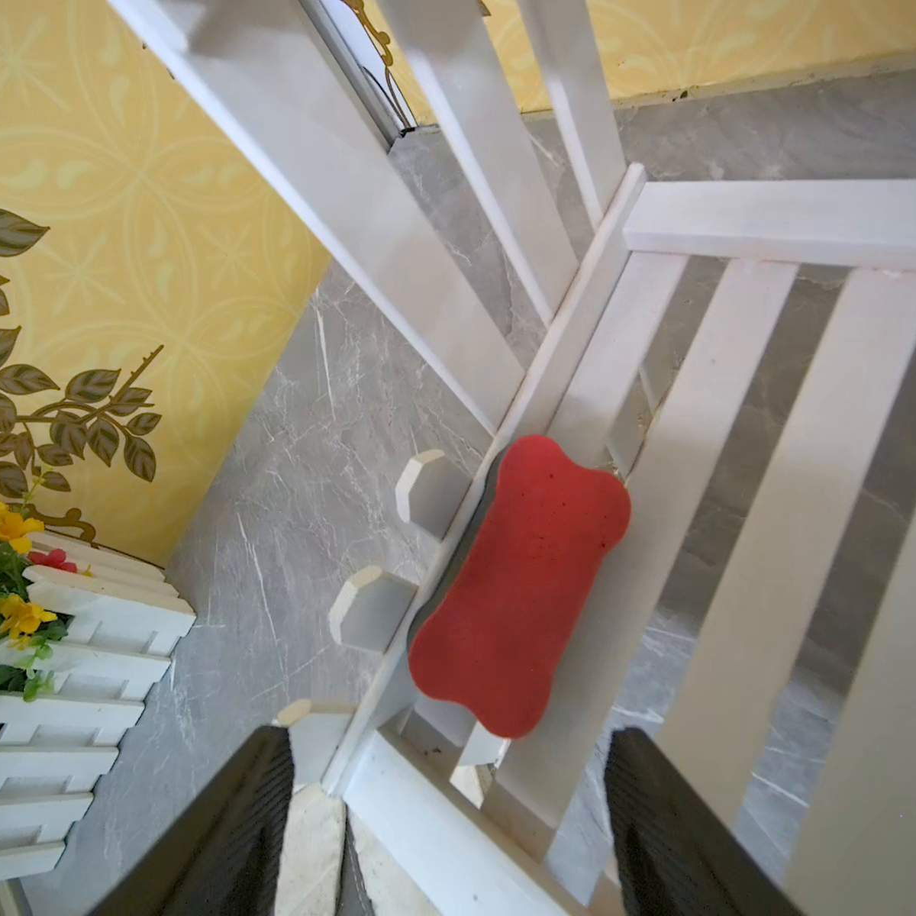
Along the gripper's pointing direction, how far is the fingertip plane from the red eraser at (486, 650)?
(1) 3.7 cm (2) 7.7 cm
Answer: 1
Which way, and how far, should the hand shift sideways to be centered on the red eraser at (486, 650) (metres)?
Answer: Right 0.012 m
